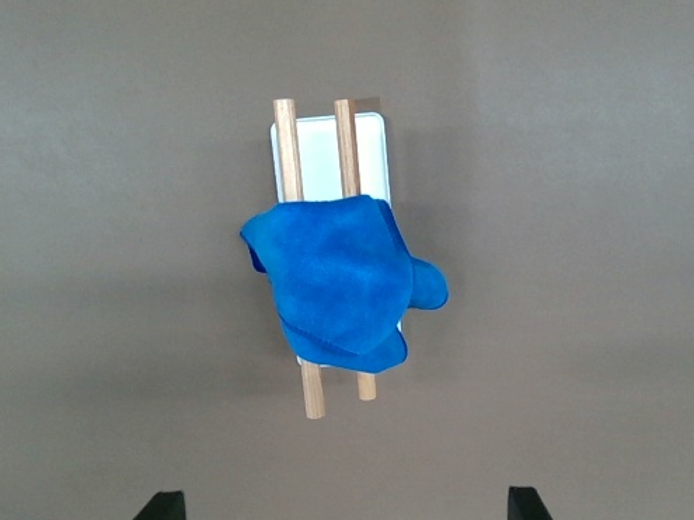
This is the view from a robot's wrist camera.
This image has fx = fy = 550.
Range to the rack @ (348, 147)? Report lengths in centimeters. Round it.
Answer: 42 centimeters
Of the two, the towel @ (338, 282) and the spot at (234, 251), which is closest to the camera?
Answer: the towel @ (338, 282)
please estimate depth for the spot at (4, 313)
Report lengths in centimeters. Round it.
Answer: 56 centimeters
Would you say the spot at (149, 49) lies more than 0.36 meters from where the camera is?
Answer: yes
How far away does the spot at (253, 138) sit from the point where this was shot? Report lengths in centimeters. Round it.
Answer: 52 centimeters
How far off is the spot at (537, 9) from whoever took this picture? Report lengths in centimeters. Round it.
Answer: 49 centimeters
